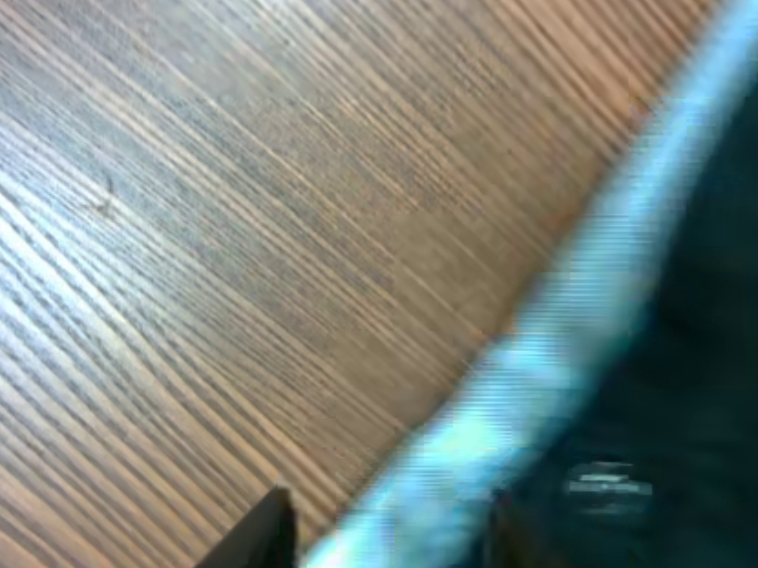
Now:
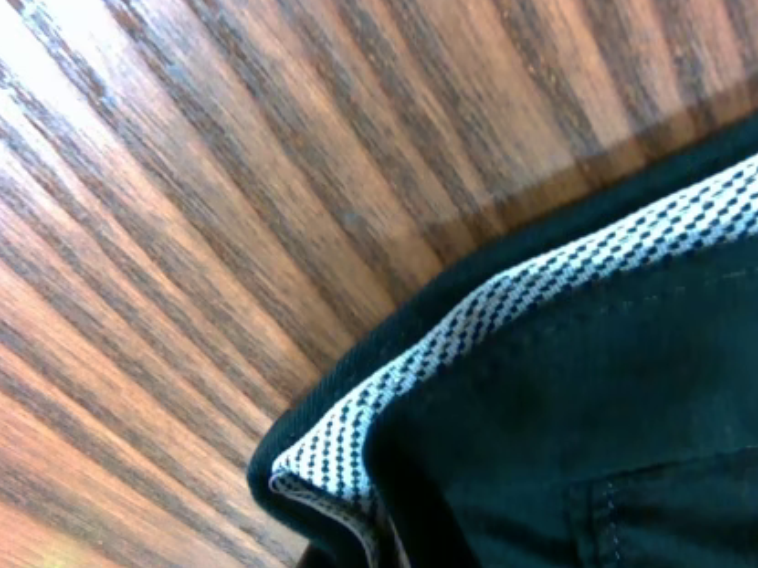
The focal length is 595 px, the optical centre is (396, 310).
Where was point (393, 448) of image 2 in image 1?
moved
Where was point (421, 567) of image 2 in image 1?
on the gripper
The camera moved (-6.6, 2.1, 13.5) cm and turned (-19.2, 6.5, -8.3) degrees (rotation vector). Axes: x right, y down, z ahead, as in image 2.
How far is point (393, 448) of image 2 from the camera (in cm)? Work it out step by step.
Match in image 1: it moved, so can't triangulate
Depth by eye ≈ 8.6 cm
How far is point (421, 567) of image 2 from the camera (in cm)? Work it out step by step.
Match in image 1: it moves with the camera, so can't triangulate
Depth by eye ≈ 6.8 cm
